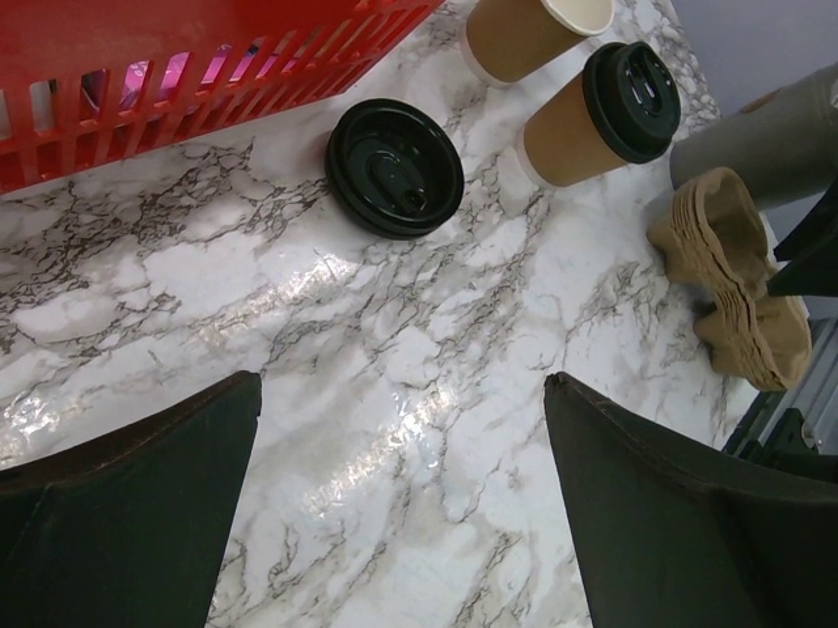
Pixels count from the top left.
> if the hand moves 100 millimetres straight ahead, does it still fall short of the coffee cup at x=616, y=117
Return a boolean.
true
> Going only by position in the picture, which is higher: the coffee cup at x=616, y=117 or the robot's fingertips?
the coffee cup at x=616, y=117
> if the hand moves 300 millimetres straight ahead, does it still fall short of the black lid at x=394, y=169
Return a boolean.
false
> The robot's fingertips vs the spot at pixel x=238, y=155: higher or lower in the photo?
lower
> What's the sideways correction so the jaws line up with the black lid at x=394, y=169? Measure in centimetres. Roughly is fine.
left: 1 centimetre
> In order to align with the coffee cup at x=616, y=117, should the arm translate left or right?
right
